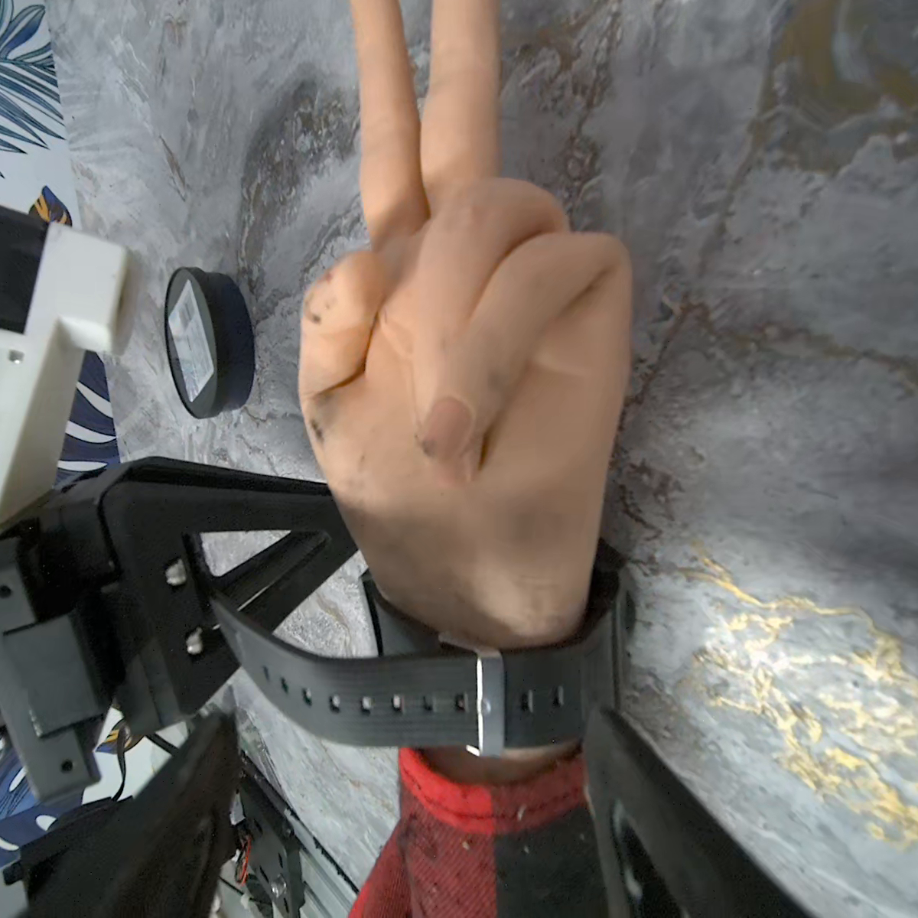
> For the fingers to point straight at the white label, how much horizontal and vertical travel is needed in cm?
left by 13.6; up by 1.4
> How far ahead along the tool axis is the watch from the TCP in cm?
1.3
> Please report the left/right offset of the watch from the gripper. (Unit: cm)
right by 0.5
